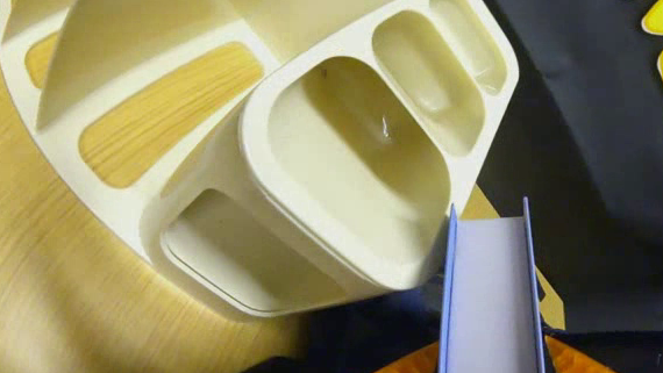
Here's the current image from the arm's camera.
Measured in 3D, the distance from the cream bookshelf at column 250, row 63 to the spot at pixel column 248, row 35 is 1.2 inches.
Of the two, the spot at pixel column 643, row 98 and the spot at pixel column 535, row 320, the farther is the spot at pixel column 643, row 98.
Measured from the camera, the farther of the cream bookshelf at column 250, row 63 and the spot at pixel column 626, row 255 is the spot at pixel column 626, row 255.
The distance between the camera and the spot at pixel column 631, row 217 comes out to 16.9 inches.
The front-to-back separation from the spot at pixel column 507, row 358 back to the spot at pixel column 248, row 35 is 8.1 inches.
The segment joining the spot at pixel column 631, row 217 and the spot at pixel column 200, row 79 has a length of 24.0 inches.
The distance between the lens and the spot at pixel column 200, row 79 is 10.8 inches.
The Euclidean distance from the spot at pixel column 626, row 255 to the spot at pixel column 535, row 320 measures 22.1 inches.
